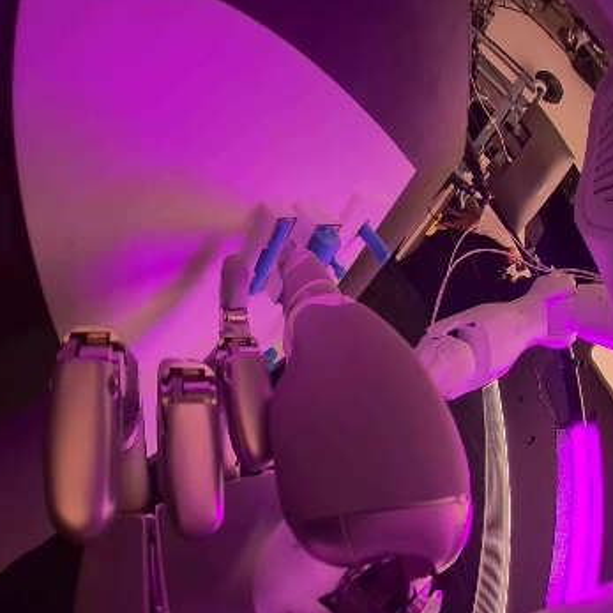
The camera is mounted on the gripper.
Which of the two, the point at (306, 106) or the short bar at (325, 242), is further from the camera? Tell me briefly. Farther: the short bar at (325, 242)
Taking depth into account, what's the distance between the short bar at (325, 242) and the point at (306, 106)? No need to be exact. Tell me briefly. Somewhere around 7 centimeters.
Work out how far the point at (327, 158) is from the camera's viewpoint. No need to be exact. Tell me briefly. It's roughly 15 centimeters from the lens.
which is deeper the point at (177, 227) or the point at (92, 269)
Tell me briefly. The point at (177, 227), I'd say.
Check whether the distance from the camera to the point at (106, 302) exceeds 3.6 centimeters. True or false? true
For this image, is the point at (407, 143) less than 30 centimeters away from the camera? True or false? true
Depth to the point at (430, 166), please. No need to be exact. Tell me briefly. Looks like 37 centimeters.
